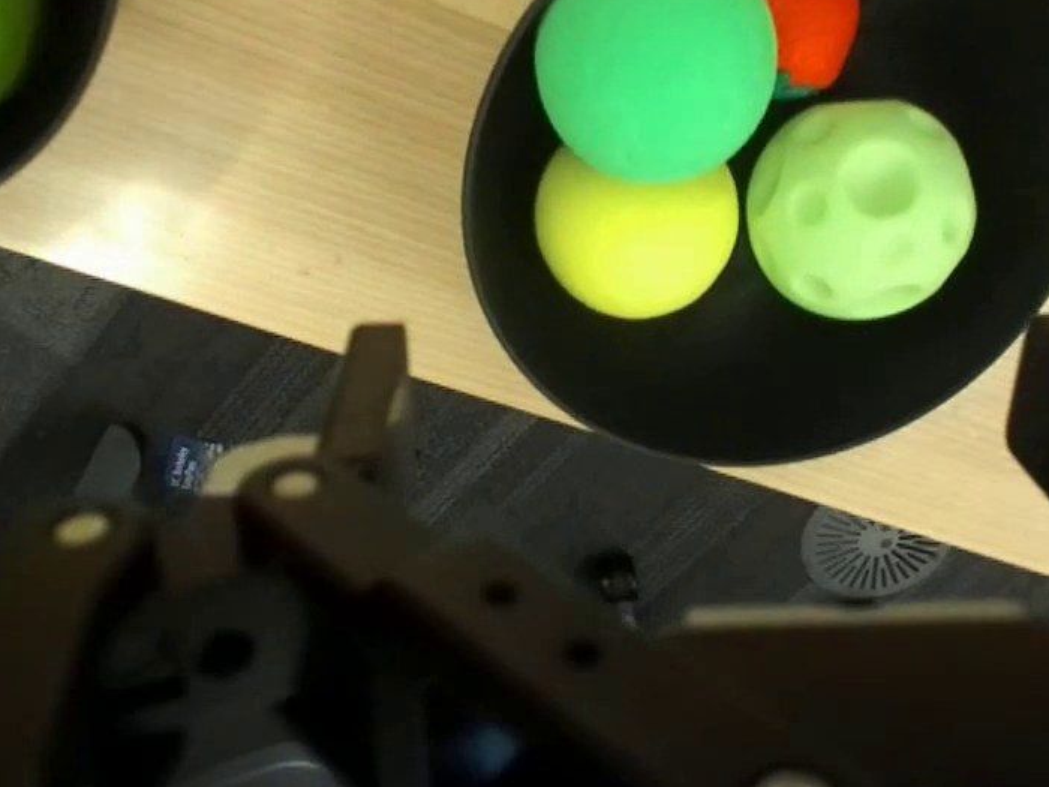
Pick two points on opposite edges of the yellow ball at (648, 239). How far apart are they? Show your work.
True size ≈ 5.7 cm
Edge pixels: (535, 226), (731, 250)
Size in the image = √((731 - 535)² + (250 - 226)²) = 197 px
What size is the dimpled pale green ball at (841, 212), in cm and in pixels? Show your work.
True size ≈ 6.3 cm
Edge pixels: (747, 222), (975, 199)
Size in the image = √((975 - 747)² + (222 - 199)²) = 229 px
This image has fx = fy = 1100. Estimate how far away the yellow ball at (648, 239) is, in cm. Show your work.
Depth = focal length × true size / size in the image = 1100 × 5.7 / 197 = 31.8 cm
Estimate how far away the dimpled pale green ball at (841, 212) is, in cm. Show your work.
Depth = focal length × true size / size in the image = 1100 × 6.3 / 229 = 30.3 cm
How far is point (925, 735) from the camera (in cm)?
8.1
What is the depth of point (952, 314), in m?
0.334
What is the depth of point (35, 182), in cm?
34.2
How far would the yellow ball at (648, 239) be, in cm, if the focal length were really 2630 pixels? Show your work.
Depth = focal length × true size / size in the image = 2630 × 5.7 / 197 = 76.1 cm
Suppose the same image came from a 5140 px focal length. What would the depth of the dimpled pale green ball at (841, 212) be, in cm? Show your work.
Depth = focal length × true size / size in the image = 5140 × 6.3 / 229 = 141.4 cm
